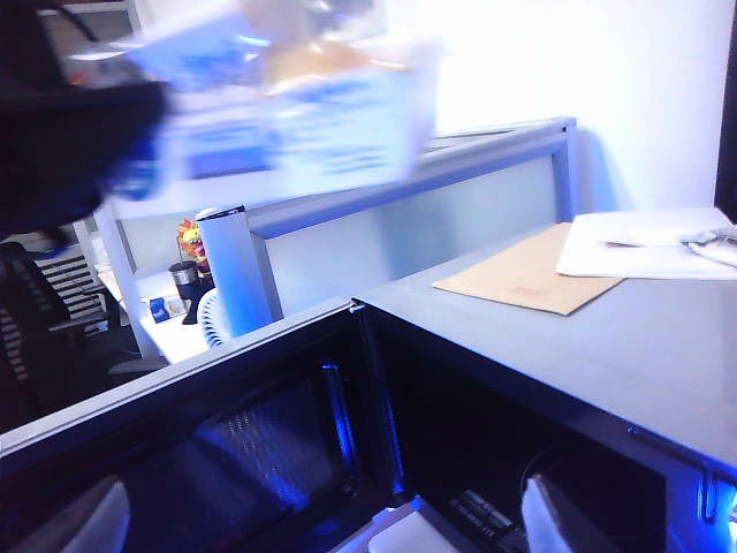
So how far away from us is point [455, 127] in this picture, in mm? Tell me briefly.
Seen from the camera, point [455, 127] lies at a depth of 1188mm.
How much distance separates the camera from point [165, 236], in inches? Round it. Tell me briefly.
Point [165, 236] lies at roughly 66in from the camera.
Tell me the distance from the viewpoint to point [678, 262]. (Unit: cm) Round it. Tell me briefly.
From where the picture was taken, point [678, 262] is about 46cm away.
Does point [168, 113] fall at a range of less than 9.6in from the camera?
yes
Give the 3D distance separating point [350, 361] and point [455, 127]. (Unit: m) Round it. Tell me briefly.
Point [350, 361] and point [455, 127] are 0.82m apart.
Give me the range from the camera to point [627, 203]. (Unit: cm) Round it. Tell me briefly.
The range from the camera to point [627, 203] is 90cm.
